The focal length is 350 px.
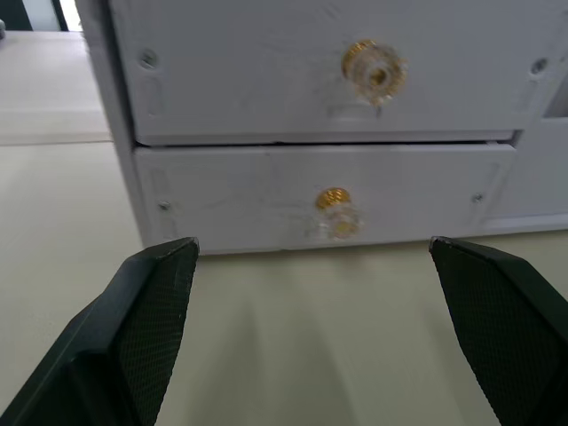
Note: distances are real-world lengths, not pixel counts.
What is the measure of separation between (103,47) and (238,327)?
0.347 feet

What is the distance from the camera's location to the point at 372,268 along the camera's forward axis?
0.533ft

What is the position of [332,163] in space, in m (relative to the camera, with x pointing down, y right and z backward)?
(-0.018, 0.018, -0.137)

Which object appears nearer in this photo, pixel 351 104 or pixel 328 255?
pixel 351 104

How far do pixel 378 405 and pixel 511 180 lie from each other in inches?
4.58

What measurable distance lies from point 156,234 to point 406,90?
11.3 centimetres

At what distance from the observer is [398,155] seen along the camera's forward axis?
0.138 meters

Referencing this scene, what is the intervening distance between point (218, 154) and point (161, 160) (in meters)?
0.021

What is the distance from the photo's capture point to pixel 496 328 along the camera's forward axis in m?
0.071

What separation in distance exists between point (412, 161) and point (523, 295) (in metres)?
0.084

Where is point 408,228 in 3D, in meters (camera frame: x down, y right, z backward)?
(0.008, 0.058, -0.164)

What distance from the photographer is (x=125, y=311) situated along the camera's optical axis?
0.061 m

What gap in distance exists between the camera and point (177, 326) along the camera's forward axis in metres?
0.082

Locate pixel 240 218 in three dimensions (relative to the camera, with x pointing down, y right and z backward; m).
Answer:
(0.003, -0.019, -0.149)

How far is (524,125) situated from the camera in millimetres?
137

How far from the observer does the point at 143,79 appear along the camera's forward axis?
0.106 metres

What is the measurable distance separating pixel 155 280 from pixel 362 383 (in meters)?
0.085

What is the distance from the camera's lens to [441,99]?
0.413 feet

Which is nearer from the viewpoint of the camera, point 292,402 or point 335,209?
point 292,402

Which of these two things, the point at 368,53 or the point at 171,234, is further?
the point at 171,234

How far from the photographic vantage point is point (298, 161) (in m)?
0.134
